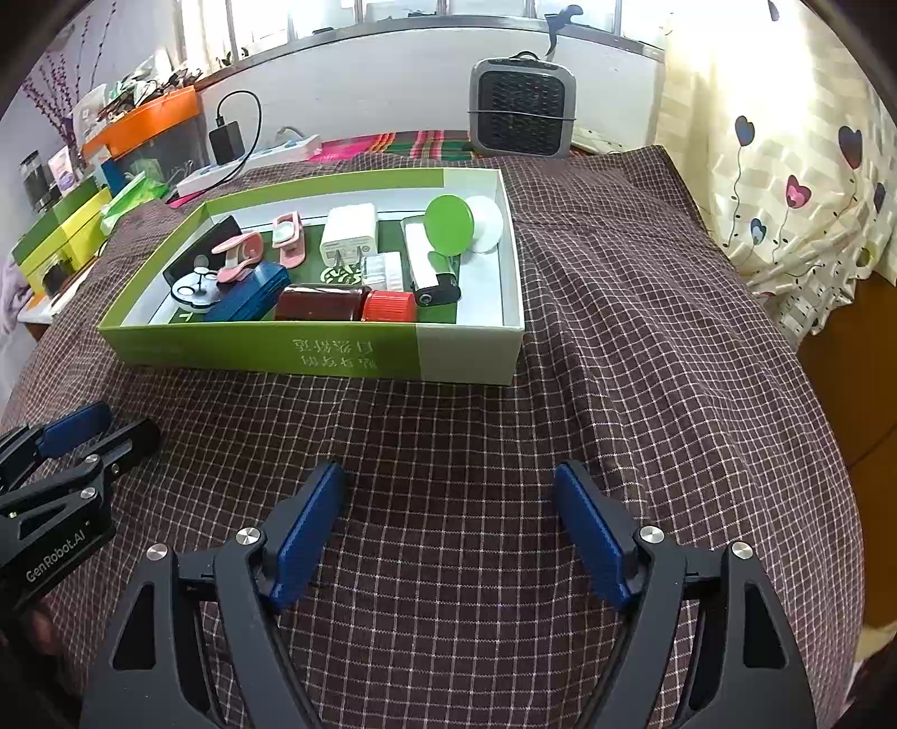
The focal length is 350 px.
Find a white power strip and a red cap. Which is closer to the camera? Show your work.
White power strip: at (297, 150), depth: about 37.6 cm
Red cap: at (384, 304), depth: about 13.0 cm
Depths: 13.0 < 37.6
Closer to the camera: red cap
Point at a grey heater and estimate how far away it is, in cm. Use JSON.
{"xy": [521, 100], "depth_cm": 27.3}
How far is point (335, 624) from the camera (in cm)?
8.4
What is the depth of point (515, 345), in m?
0.120
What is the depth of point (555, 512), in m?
0.110
